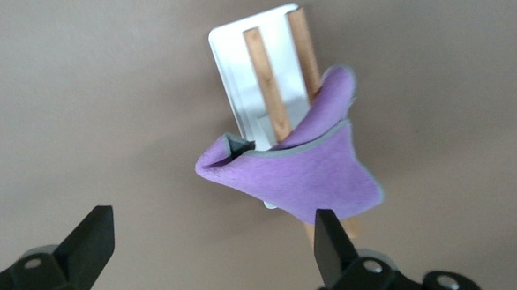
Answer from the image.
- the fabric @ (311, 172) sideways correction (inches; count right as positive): 2.8
